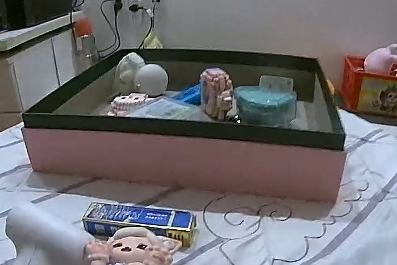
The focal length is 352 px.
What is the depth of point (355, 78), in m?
1.140
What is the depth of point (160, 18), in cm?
134.5
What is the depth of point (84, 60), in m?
1.355
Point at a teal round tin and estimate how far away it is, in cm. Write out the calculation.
Position in the image: (265, 106)
Opposite edges: (237, 104), (296, 108)
Span in the image = sqrt((296 - 237)^2 + (108 - 104)^2) = 59 px
Physical span: about 6.3 cm
Depth = focal length * physical span / span in the image = 352 * 6.3 / 59 = 37.6 cm
